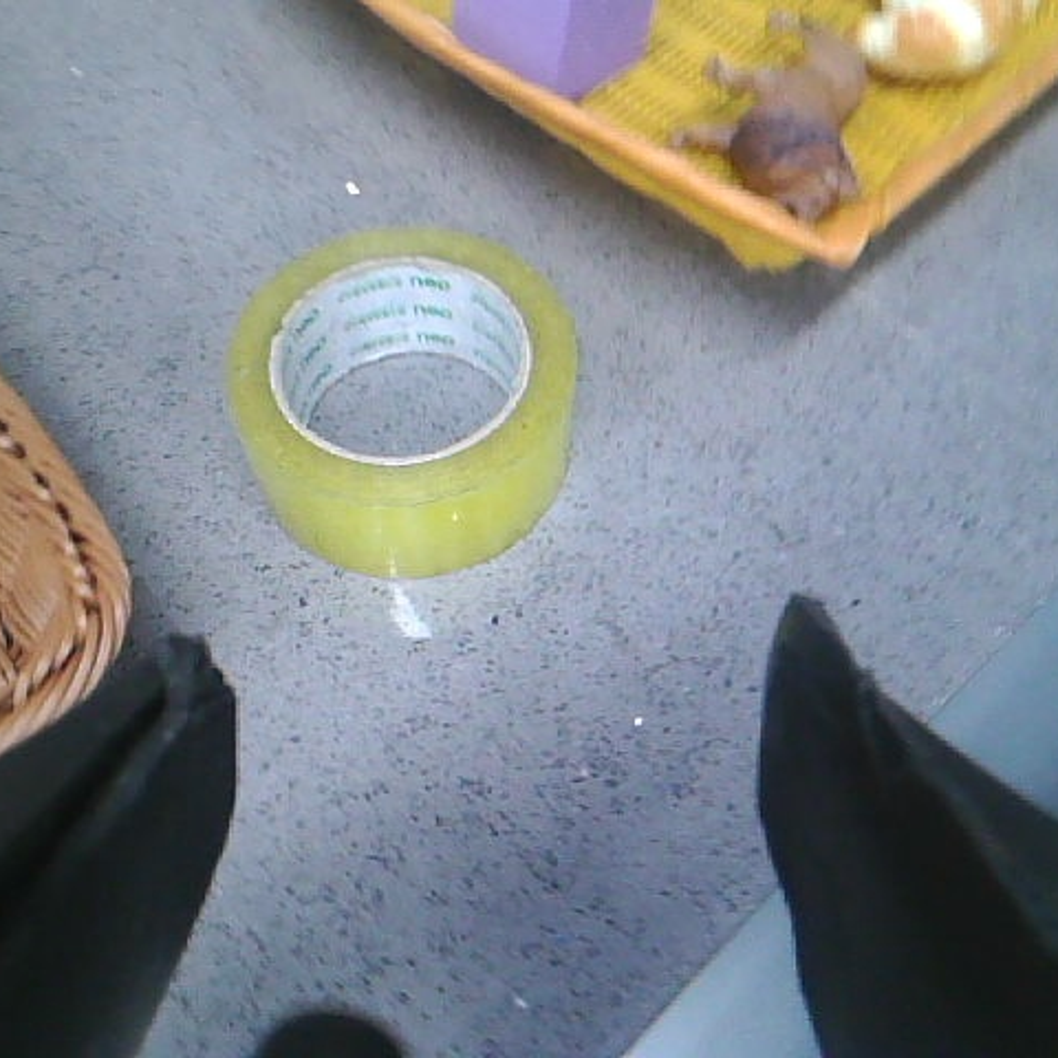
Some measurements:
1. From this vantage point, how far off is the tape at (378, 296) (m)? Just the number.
0.370
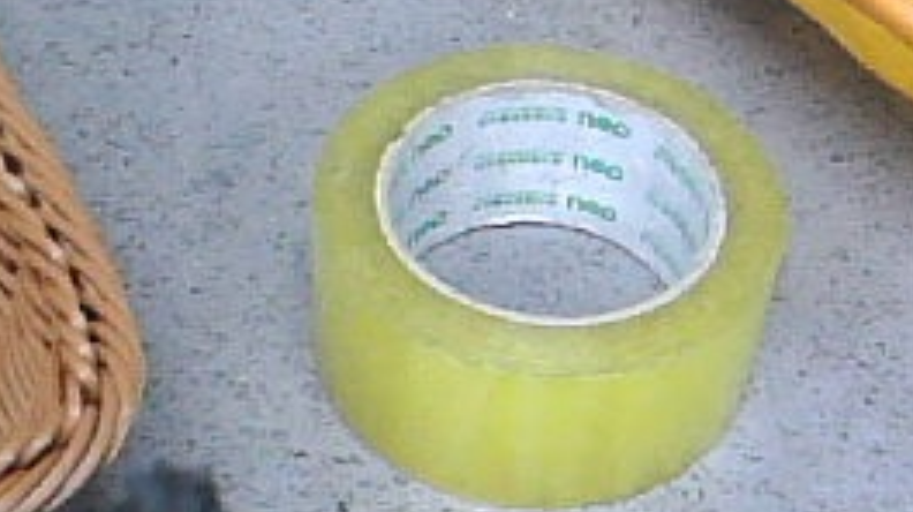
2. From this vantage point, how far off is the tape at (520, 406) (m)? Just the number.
0.365
